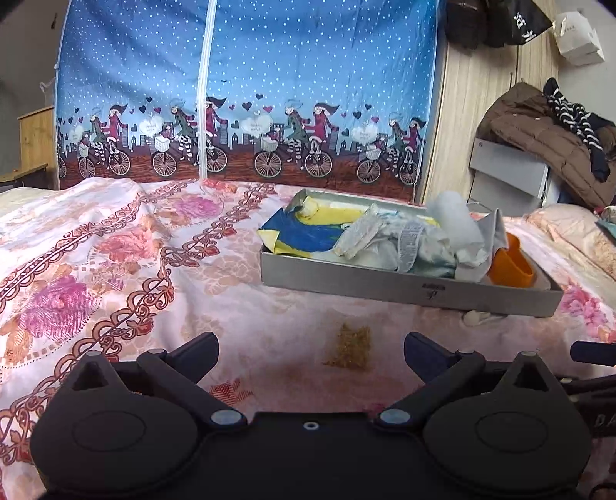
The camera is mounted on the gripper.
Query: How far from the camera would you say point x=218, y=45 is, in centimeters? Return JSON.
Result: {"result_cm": 74.4}
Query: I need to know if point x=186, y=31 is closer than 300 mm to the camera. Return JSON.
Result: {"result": false}
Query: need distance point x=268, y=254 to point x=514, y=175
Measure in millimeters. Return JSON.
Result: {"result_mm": 929}
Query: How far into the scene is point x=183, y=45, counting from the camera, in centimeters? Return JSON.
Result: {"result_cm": 73.0}
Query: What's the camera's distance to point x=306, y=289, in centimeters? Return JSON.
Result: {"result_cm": 28.2}
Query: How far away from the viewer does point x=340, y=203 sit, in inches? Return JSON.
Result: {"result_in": 20.0}
